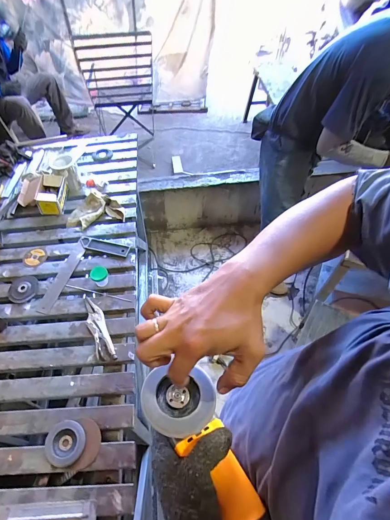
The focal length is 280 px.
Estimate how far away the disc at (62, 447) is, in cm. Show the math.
Edge pixels: (65, 420), (65, 468)
Real size: about 10.7 cm
Apparent size = 468 - 420 = 48 px
Depth = focal length * real size / apparent size = 280 * 10.7 / 48 = 62.4 cm
